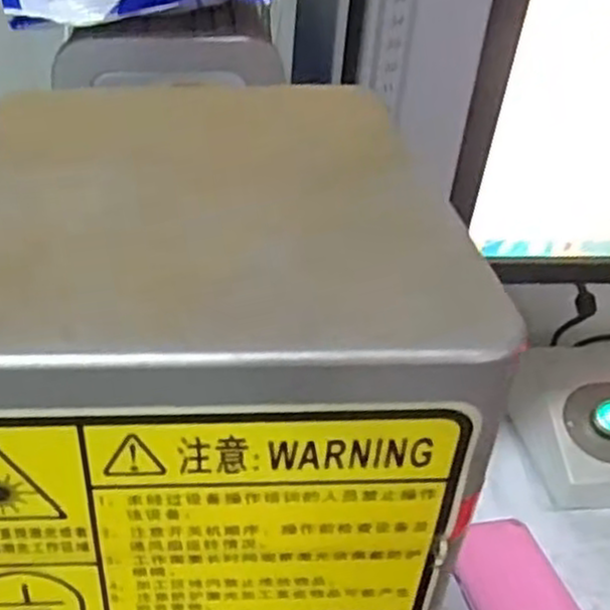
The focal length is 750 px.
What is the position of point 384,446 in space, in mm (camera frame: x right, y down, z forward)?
(12, 22, 116)

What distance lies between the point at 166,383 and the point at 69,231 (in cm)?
4.4

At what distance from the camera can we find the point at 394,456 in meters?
0.117

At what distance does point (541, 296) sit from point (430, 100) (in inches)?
20.12

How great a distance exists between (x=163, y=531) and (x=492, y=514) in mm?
510

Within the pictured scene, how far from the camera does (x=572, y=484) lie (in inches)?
23.21

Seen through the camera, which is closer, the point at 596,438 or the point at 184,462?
the point at 184,462

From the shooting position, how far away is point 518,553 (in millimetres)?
525

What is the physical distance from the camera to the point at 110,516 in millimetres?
116

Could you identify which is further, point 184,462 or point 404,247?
point 404,247

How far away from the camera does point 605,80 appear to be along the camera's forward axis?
1.493 ft

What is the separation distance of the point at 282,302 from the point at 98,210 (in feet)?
0.148

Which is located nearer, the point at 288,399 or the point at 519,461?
the point at 288,399

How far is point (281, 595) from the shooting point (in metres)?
0.133

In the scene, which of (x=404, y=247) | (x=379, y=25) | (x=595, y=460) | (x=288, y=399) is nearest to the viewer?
(x=288, y=399)

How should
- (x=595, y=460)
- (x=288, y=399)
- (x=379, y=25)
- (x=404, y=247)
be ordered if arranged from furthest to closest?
(x=595, y=460), (x=379, y=25), (x=404, y=247), (x=288, y=399)

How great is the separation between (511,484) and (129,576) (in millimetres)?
530

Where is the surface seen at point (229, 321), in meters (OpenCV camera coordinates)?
(-0.012, 0.003, 0.114)

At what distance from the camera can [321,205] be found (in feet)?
0.489

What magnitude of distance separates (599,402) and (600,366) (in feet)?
0.156

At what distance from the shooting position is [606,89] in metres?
0.460

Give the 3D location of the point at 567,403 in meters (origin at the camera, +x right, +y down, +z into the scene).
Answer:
(0.204, 0.080, 0.624)

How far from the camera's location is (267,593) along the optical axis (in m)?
0.133
